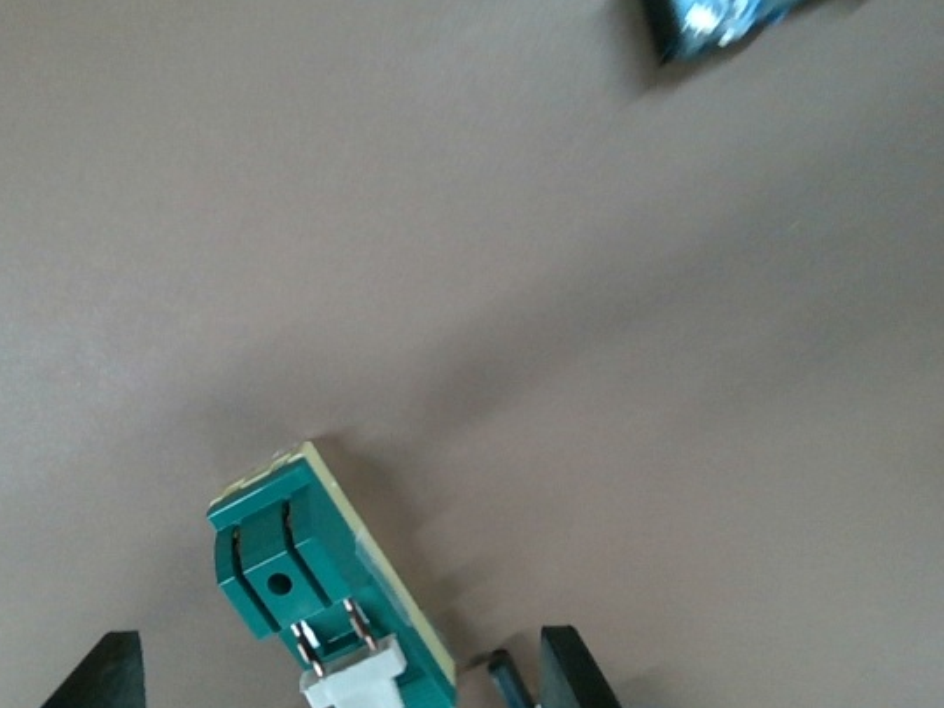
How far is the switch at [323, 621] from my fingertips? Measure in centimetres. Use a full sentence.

The distance separating the switch at [323, 621] from the fingertips is 8.9 centimeters.

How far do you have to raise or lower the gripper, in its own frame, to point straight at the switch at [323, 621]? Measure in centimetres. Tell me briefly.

Move 3.4 centimeters down.

